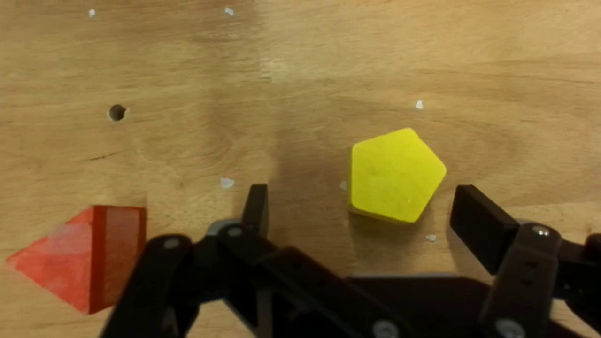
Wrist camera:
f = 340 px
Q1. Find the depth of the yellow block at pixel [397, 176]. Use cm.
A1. 14.1cm

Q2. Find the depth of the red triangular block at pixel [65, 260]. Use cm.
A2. 14.7cm

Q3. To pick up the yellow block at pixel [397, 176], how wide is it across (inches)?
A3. 1.5in

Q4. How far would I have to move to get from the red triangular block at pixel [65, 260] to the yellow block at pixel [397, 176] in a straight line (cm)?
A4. 14.4cm

